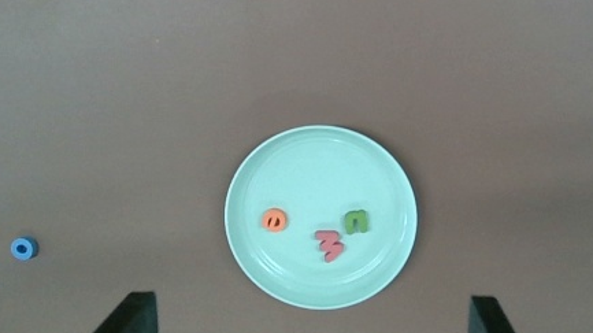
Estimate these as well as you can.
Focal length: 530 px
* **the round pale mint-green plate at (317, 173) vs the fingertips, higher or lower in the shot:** higher
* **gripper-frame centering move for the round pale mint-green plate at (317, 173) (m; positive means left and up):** [0.023, -0.048]
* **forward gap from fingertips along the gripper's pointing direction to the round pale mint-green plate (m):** 0.392
